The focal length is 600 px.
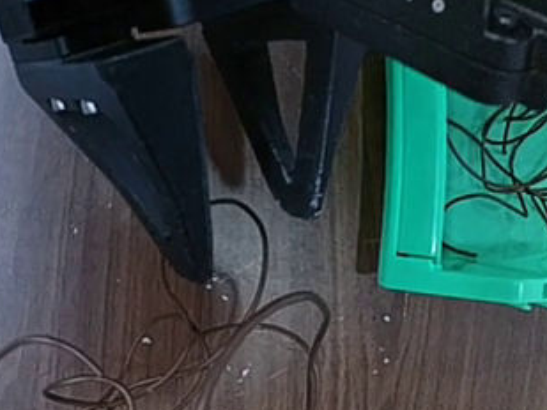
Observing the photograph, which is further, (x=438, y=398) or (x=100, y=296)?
(x=438, y=398)

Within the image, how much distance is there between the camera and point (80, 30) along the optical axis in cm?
14.2

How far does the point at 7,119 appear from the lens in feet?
0.85

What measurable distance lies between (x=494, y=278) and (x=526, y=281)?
0.01m

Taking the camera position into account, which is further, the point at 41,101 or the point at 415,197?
the point at 415,197

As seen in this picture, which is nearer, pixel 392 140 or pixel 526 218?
pixel 392 140

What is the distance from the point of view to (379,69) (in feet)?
0.98

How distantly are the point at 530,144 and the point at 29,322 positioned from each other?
27.7cm

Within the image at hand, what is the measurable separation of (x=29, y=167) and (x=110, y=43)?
14.1cm

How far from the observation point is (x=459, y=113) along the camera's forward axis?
1.007 ft

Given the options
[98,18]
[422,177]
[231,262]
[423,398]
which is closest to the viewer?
[98,18]

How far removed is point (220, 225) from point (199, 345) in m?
0.06

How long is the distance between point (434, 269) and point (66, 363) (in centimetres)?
17.2

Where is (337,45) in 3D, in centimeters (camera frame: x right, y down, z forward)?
(1.9, -4.5, 16.7)

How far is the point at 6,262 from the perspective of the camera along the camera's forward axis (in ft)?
0.85

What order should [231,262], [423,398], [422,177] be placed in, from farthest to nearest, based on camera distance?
[423,398]
[231,262]
[422,177]

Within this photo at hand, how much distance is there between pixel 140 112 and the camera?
14.0 cm

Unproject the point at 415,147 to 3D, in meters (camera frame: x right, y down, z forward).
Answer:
(0.063, -0.025, 0.263)

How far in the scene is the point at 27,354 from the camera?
0.26m

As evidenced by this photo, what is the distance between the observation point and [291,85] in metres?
0.28

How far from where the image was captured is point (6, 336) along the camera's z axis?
10.20 inches

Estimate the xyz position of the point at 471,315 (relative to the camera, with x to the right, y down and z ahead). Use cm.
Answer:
(10.8, 6.1, 31.2)

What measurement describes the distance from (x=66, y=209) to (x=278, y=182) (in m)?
0.12
